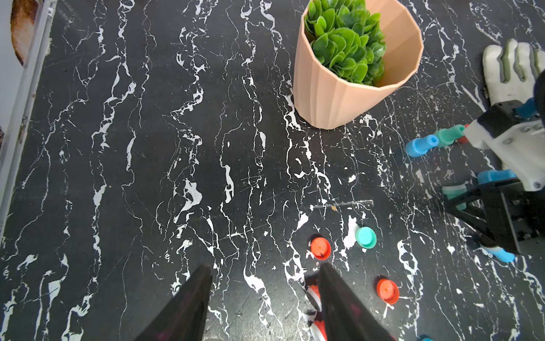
How far away along the pointing direction is the red cap seen at x=320, y=247 from the gripper fingertips? (in inches) Round it. Reply in plain English.
About 5in along the axis.

am i left of the teal cap seen at x=366, y=237
(yes/no)
Yes

Along the approach vector, what's the offset from the TCP to the teal cap seen at x=366, y=237? (in inches) Round it. Reply in plain English.
5in from the fingertips.

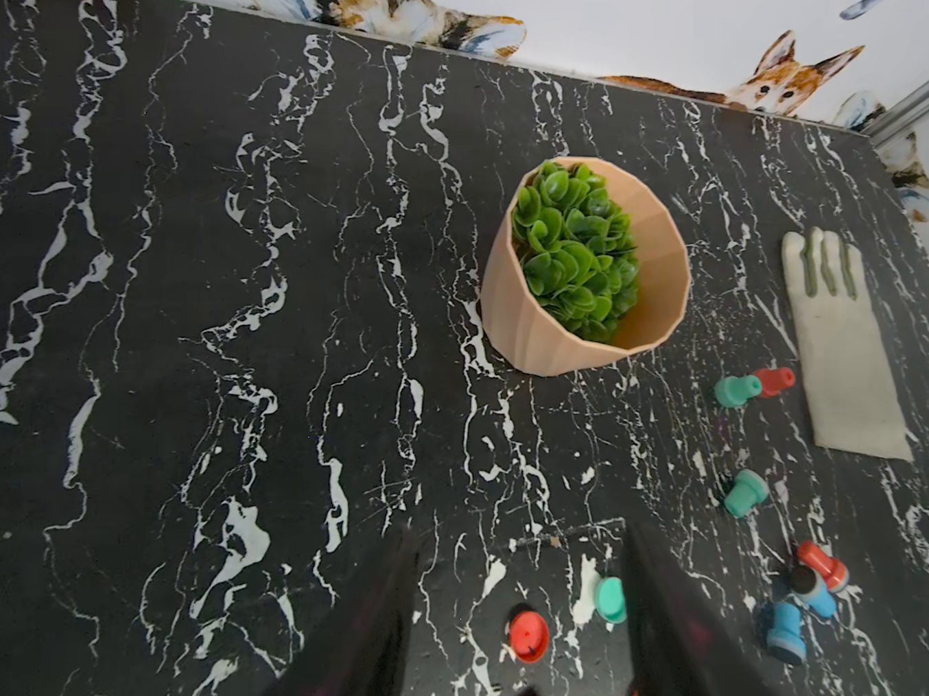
How far away along the pointing direction is the potted plant seen at x=586, y=272 from the gripper fingertips? (in inches) Round it. Reply in plain English.
About 8in along the axis.

am i left of the potted plant seen at x=586, y=272
(yes/no)
Yes

Along the approach vector, what's the offset from the TCP to the red cap seen at x=527, y=627? (in inches) Round it. Reply in plain English.
5in from the fingertips.

